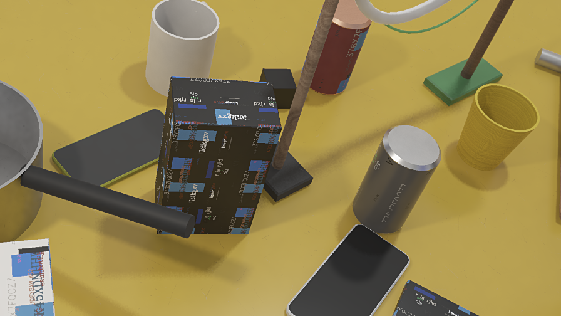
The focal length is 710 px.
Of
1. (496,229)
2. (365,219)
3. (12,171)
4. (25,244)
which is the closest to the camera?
(25,244)

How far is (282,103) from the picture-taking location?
925 millimetres

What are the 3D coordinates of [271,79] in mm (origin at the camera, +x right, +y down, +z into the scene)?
(-12, -101, 912)

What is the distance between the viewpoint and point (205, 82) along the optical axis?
683mm

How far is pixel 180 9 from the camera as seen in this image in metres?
0.897

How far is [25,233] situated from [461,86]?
0.630 m

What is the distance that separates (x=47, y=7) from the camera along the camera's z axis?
3.172ft

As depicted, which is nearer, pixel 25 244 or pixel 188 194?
pixel 25 244

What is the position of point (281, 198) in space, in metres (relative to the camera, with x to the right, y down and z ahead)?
(0.001, 0.047, 0.828)

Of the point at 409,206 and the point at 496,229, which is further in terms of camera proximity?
the point at 496,229

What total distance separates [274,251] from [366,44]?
0.424m

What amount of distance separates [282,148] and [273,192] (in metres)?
0.051

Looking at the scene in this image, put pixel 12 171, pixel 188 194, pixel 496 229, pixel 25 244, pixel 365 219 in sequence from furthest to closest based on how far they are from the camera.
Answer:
pixel 496 229
pixel 365 219
pixel 12 171
pixel 188 194
pixel 25 244

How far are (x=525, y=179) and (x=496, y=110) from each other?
99mm

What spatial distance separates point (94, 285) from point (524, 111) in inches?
22.82

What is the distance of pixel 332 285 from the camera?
0.757 m

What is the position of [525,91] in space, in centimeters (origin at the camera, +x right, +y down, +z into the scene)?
(37.4, -10.1, 108.1)

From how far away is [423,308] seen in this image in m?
0.757

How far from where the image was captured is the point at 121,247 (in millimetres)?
739

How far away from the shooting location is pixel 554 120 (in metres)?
1.049

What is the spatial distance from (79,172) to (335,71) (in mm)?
357

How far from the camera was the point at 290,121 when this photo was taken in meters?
0.783
